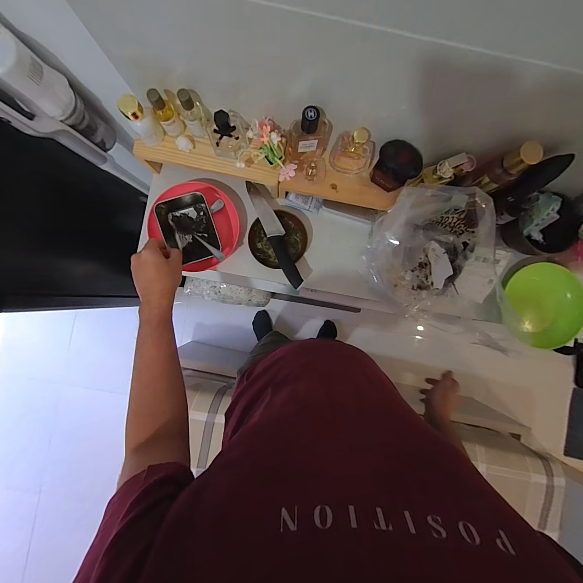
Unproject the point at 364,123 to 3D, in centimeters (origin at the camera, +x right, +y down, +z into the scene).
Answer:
(13.0, -29.8, 46.7)

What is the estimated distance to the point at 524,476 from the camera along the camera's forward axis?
0.900 m

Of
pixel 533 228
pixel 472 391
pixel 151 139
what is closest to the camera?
pixel 151 139

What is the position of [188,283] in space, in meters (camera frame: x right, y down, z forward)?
(-0.386, -0.031, 0.981)

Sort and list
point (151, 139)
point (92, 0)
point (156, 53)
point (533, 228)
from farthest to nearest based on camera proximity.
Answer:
1. point (533, 228)
2. point (151, 139)
3. point (156, 53)
4. point (92, 0)

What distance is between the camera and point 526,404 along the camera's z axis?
1462 mm

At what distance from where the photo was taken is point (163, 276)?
18.37 inches

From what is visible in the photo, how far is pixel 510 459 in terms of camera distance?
970 mm

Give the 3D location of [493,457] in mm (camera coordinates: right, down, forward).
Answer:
(772, 634, 1003)

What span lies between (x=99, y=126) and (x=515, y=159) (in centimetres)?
88.9

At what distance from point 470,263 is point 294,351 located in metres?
0.387

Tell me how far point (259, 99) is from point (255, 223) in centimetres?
22.4

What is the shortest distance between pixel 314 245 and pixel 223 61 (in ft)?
1.332

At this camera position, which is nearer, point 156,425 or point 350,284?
point 156,425

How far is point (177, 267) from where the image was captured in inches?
19.74

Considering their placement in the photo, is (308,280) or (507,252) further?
(308,280)

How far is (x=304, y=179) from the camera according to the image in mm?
555

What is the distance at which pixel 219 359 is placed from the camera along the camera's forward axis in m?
1.291

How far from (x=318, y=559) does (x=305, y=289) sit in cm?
48.6

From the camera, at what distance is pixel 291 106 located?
1.514 ft

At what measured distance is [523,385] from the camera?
1.451 meters

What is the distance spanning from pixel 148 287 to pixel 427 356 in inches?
67.25

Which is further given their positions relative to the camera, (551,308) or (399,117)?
(551,308)
